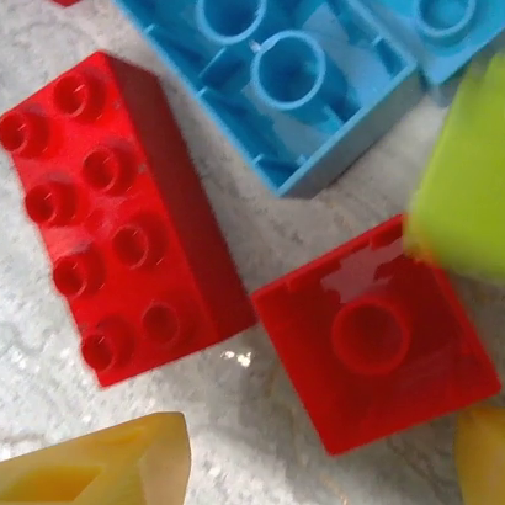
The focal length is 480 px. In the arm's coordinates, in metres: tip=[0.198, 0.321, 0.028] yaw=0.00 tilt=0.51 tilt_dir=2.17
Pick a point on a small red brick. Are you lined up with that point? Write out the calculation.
Small red brick: at (375, 329)
Where the gripper would land: (321, 431)
Gap right in the image: about 0.012 m
Gap up in the image: about 0.021 m
Image right, in the arm's axes = (cos(yaw), sin(yaw)) = (cos(0.00), sin(0.00)) = (1.000, 0.000)
Image up, in the arm's axes = (-sin(yaw), cos(yaw)) = (0.000, 1.000)
Move = gap right * image right + gap up * image up = 0.012 * (1.000, 0.000) + 0.021 * (0.000, 1.000) = (0.012, 0.021) m
Goal = tip + move = (0.198, 0.321) + (0.012, 0.021) = (0.210, 0.342) m
Length of the move = sqrt(0.012^2 + 0.021^2) = 0.024 m
Lined up (within 0.02 m)? 0.024 >= 0.02, so no
